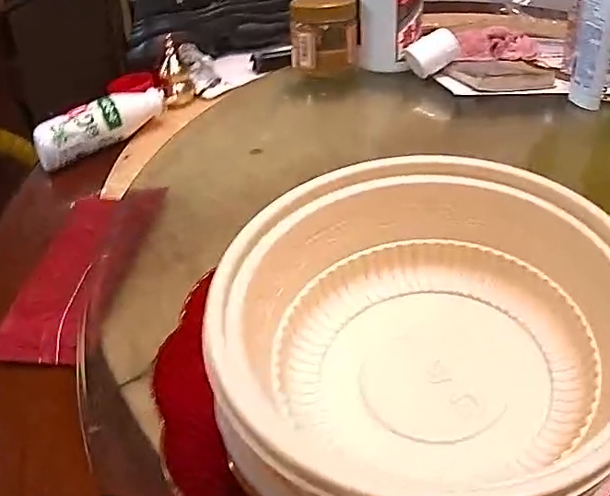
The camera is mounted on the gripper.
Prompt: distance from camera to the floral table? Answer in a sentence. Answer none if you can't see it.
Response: none

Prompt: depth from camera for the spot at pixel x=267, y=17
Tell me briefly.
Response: Somewhere near 29 in.

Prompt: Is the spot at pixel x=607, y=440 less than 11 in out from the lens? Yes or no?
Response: yes

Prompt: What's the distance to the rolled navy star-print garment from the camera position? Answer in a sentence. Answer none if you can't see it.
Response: none

